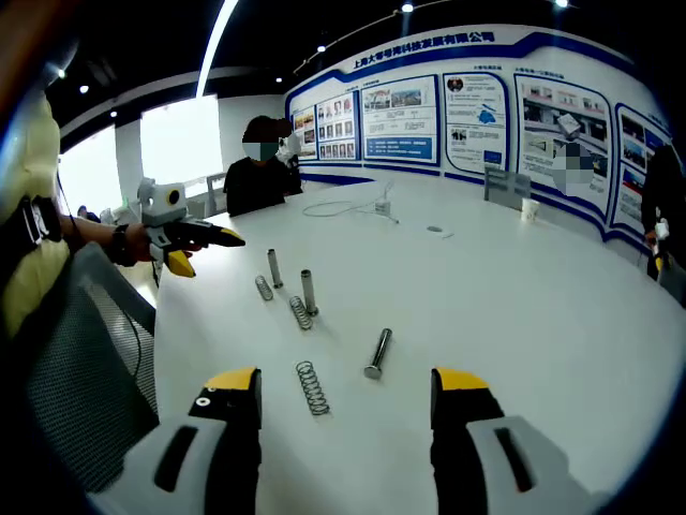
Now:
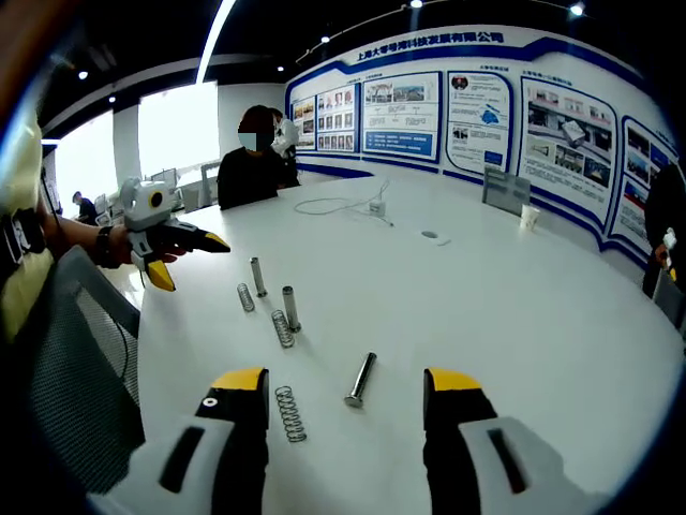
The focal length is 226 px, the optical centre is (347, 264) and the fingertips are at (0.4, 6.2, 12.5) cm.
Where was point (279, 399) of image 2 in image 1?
[300, 375]
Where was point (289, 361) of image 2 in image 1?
[308, 341]
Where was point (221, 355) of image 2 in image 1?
[239, 342]
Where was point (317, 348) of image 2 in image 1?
[334, 329]
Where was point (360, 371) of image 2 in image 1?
[377, 345]
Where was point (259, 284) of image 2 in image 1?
[276, 276]
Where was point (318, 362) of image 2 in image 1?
[336, 341]
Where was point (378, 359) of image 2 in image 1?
[393, 335]
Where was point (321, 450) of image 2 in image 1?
[341, 423]
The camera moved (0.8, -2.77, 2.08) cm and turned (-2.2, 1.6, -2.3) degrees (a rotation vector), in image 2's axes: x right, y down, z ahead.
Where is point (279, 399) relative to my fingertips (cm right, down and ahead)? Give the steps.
In image 1: (300, 375)
Lens distortion: too large to triangulate
Estimated depth ≈ 17.4 cm
Right of the camera ≈ -6.2 cm
Down from the camera ≈ 12.4 cm
Offset = (right, down, depth) − fingertips = (-6.2, 12.4, 17.4) − (0.4, 6.2, 12.5) = (-6.6, 6.2, 4.9) cm
Is that point where the fingertips would close? no
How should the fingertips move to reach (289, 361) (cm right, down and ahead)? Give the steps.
In image 1: (308, 341)
Lens distortion: too large to triangulate
Estimated depth ≈ 21.5 cm
Right of the camera ≈ -5.9 cm
Down from the camera ≈ 10.0 cm
Offset = (right, down, depth) − fingertips = (-5.9, 10.0, 21.5) − (0.4, 6.2, 12.5) = (-6.3, 3.8, 9.0) cm
Is that point where the fingertips would close? no
